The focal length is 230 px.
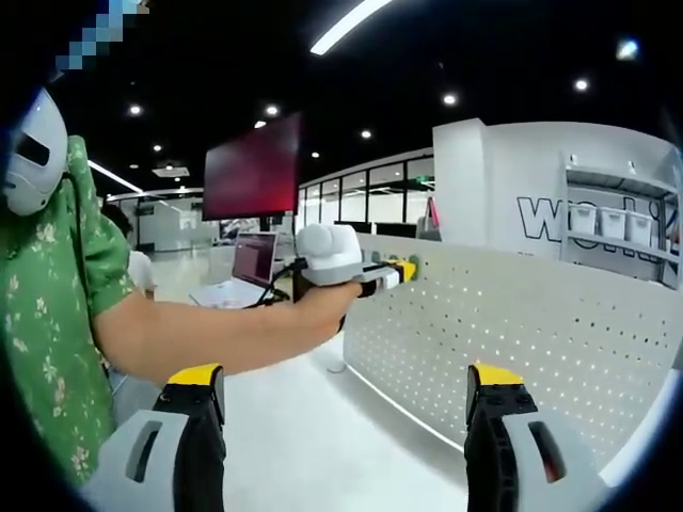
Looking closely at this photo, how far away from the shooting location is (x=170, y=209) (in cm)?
502.1

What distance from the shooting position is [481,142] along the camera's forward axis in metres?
1.964

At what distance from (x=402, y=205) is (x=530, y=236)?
99.38 inches

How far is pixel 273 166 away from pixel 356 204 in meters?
4.557

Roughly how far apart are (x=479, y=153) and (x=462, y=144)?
0.851 feet

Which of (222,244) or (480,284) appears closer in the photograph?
(480,284)

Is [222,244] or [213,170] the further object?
[222,244]

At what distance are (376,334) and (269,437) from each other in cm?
32.5

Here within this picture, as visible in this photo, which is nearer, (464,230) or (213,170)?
(213,170)

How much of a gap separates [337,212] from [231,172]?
191.81 inches

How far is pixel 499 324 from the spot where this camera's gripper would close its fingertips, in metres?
0.240

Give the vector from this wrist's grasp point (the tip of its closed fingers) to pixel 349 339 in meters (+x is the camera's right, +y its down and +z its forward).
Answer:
(0.001, 0.146, 0.452)

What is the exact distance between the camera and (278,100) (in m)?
2.418

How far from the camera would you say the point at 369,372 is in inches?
20.14

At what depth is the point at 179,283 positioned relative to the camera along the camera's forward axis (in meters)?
3.493

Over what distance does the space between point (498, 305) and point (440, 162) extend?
2.786 metres

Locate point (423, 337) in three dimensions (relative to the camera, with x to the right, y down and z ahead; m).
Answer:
(0.139, 0.131, 0.372)

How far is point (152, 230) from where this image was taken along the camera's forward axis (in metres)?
4.808

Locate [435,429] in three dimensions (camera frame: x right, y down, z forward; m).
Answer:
(0.182, 0.331, 0.336)

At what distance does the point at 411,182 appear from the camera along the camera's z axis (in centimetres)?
381.8

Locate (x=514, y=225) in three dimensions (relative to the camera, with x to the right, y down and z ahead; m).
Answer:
(1.917, -0.438, 1.995)

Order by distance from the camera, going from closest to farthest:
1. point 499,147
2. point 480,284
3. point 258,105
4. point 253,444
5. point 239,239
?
1. point 480,284
2. point 253,444
3. point 239,239
4. point 499,147
5. point 258,105

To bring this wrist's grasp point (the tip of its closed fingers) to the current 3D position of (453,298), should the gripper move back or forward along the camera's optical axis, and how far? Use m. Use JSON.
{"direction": "forward", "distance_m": 0.191}

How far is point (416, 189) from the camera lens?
3735 mm

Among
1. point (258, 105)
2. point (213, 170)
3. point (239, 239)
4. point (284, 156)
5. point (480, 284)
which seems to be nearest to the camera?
point (480, 284)

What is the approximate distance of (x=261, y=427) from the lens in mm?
351

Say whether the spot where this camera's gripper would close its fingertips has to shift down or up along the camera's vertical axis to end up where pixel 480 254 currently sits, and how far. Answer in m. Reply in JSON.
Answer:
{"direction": "up", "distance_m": 0.069}
